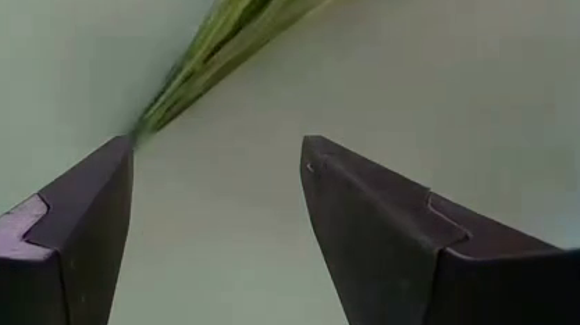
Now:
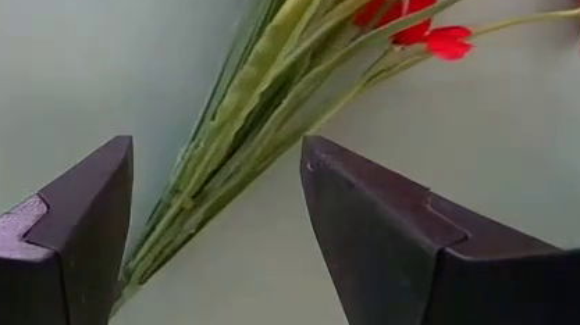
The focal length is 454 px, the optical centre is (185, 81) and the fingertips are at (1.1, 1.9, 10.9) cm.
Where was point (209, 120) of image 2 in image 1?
out of view
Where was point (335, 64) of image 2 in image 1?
out of view
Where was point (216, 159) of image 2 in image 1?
[225, 30]
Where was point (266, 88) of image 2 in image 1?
out of view
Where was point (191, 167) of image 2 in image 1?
[202, 36]
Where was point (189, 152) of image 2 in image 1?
[201, 25]
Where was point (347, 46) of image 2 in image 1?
out of view
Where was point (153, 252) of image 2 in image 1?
[166, 105]
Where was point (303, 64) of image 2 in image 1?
out of view
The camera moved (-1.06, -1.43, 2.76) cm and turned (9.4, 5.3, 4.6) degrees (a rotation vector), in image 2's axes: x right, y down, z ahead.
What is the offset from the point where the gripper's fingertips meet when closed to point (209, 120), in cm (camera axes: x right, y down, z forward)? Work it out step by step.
Match in image 1: out of view, so can't triangulate
Estimated depth ≈ 13.9 cm
Right of the camera = (x − centre x) × depth ÷ focal length = (209 − 185) × 13.9 ÷ 454 = 0.7 cm
Down from the camera = (y − centre y) × depth ÷ focal length = (120 − 81) × 13.9 ÷ 454 = 1.2 cm
From the fingertips = (right, down, depth) − fingertips = (0.7, 1.2, 13.9) − (1.1, 1.9, 10.9) = (-0.4, -0.7, 3.0) cm
Between the fingers? no
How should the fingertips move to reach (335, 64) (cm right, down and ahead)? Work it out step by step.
Match in image 1: out of view, so can't triangulate
Estimated depth ≈ 13.9 cm
Right of the camera = (x − centre x) × depth ÷ focal length = (335 − 185) × 13.9 ÷ 454 = 4.6 cm
Down from the camera = (y − centre y) × depth ÷ focal length = (64 − 81) × 13.9 ÷ 454 = -0.5 cm
From the fingertips = (right, down, depth) − fingertips = (4.6, -0.5, 13.9) − (1.1, 1.9, 10.9) = (3.5, -2.4, 3.0) cm
Between the fingers? no
